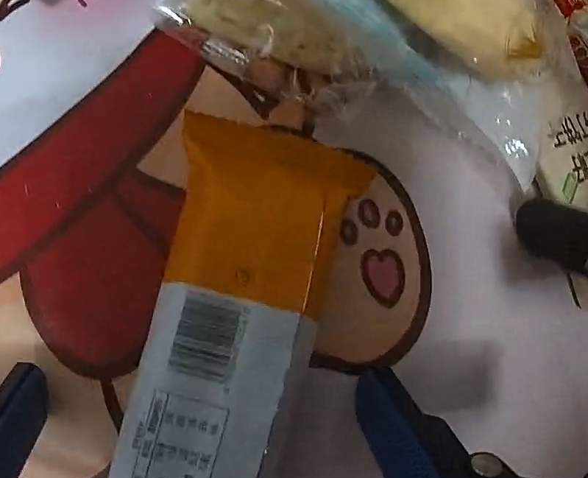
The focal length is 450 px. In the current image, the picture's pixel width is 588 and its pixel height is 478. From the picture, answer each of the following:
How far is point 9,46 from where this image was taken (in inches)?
4.70

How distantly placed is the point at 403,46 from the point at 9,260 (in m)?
0.12

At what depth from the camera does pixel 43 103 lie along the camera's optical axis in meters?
0.12

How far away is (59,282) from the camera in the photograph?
0.11m

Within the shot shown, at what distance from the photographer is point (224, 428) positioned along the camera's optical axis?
91 mm

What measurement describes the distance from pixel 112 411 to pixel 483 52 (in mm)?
138

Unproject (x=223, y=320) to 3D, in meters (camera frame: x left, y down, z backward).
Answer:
(0.015, 0.018, -0.097)

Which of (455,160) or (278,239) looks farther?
(455,160)

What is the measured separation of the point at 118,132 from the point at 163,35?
0.123 ft

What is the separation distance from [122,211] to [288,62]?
6.1cm

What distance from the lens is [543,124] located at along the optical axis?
135 millimetres

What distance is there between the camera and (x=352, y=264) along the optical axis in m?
0.13

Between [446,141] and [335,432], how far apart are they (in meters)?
0.10

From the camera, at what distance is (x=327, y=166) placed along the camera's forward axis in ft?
0.37

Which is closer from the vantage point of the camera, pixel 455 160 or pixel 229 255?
pixel 229 255

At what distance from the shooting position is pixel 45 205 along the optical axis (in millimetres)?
112

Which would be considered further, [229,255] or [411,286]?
[411,286]

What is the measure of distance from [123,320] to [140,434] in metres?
0.03

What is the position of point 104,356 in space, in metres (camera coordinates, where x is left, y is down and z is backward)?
(0.048, 0.031, -0.107)

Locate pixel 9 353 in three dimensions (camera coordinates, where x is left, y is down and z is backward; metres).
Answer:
(0.075, 0.031, -0.101)

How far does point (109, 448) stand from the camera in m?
0.10
